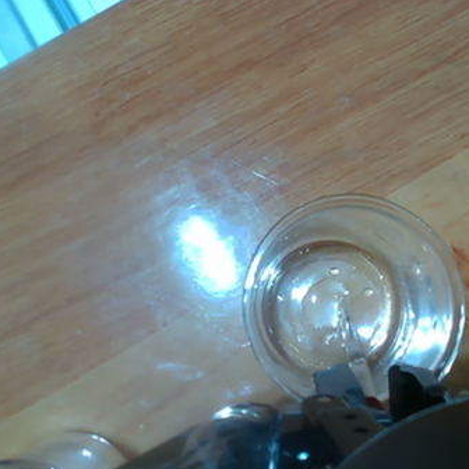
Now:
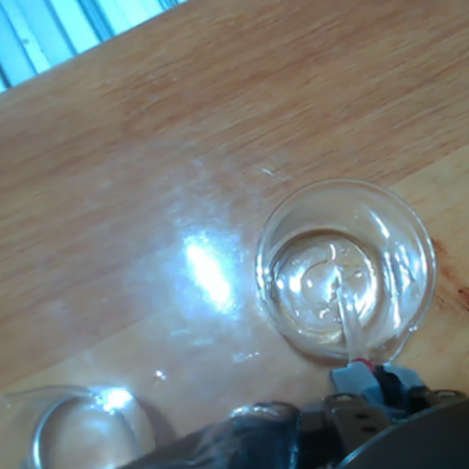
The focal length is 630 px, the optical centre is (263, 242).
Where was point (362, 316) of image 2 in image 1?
[374, 340]
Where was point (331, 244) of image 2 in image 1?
[337, 258]
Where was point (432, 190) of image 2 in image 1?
[451, 190]
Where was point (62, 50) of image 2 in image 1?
[20, 43]
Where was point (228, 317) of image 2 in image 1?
[220, 346]
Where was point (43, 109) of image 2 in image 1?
[0, 113]
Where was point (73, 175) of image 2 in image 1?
[37, 187]
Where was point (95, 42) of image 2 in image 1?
[58, 32]
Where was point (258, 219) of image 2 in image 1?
[252, 231]
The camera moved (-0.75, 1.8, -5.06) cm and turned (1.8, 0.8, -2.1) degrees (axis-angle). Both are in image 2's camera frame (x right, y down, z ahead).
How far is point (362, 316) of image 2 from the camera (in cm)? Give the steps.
Same point in image 1: (374, 340)
Lens distortion: small
With the camera's turn undone = (374, 340) rotated by (-1.8, -0.8, 2.1) degrees = (362, 364)
Parallax in y = 364 - 316 = 48 px
Pixels from centre = 364 - 242 = 122 px
Depth = (focal length × move down - pixels from centre × move ahead) / parallax = (630 × 1.8 - 122 × (-5.06)) / 48 = (1134 - (-617.32)) / 48 = 1751.32 / 48 = 36.5 cm
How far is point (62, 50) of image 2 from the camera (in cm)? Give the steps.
Same point in image 1: (20, 43)
Lens distortion: small
With the camera's turn undone = (20, 43) rotated by (-1.8, -0.8, 2.1) degrees = (19, 55)
Parallax in x = 19 - 62 = -43 px
Pixels from centre = 19 - 263 = -244 px
Depth = (focal length × move right - pixels from centre × move ahead) / parallax = (630 × (-0.75) - (-244) × (-5.06)) / (-43) = (-472.5 - 1234.64) / (-43) = -1707.14 / (-43) = 39.7 cm
